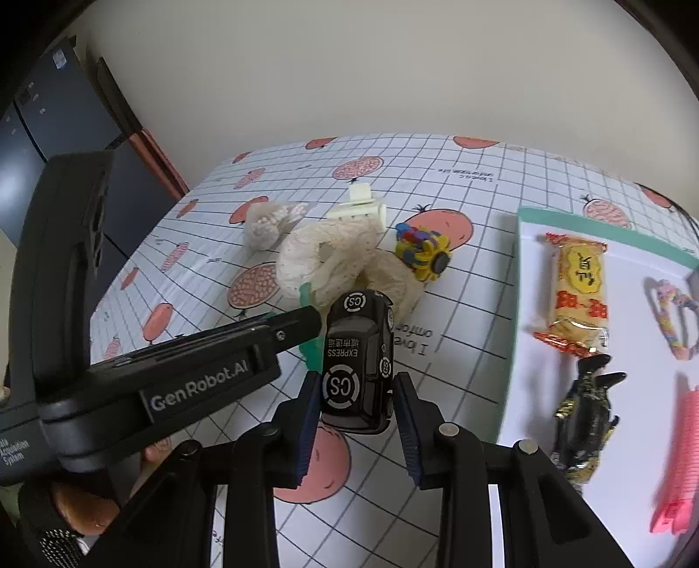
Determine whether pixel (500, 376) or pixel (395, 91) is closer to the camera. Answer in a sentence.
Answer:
It's pixel (500, 376).
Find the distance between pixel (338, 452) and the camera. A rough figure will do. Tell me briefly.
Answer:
15 cm.
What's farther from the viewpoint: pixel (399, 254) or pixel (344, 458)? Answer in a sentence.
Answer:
Pixel (399, 254) is the more distant one.
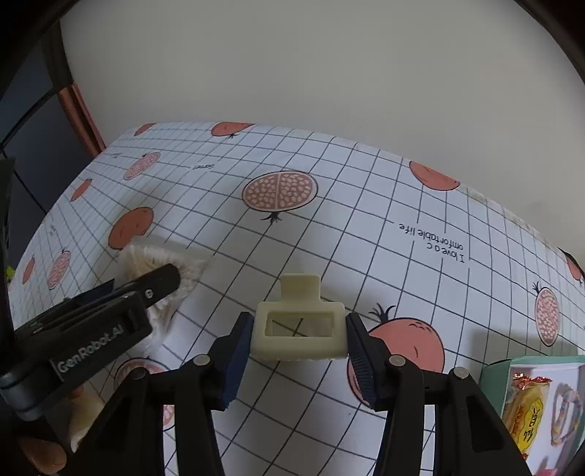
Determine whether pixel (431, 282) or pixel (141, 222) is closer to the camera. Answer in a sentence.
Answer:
It's pixel (431, 282).
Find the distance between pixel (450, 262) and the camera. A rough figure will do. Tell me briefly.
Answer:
16 cm.
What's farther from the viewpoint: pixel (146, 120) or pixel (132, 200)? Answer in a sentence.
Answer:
Pixel (146, 120) is the more distant one.
